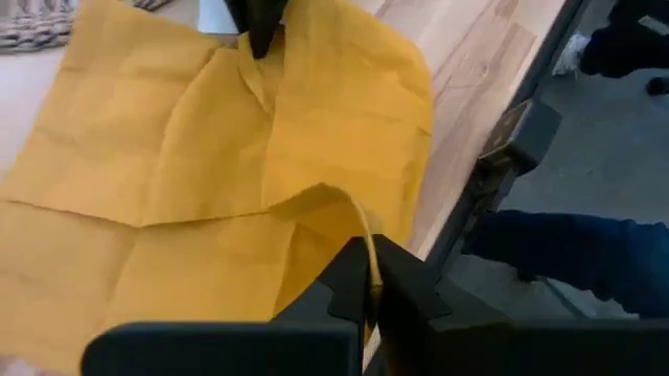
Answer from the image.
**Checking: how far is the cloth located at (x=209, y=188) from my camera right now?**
About 24.6 cm.

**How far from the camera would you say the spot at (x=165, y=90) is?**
Roughly 26.3 cm.

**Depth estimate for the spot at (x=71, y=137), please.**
I'd say 25.2 cm.

